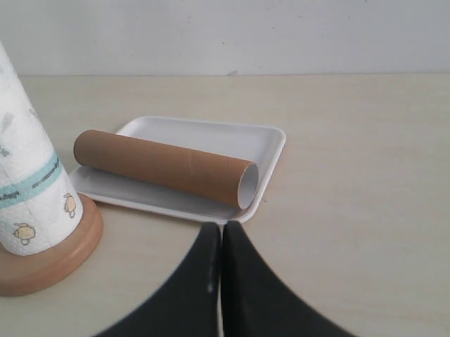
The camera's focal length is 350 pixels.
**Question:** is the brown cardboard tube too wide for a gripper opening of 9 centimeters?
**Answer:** no

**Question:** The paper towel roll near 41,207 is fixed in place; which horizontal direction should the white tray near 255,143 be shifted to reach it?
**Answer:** left

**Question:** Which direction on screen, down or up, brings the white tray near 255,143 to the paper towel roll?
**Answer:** down

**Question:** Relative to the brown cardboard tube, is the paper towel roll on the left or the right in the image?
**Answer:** left

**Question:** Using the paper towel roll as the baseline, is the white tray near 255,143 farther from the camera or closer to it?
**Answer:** farther

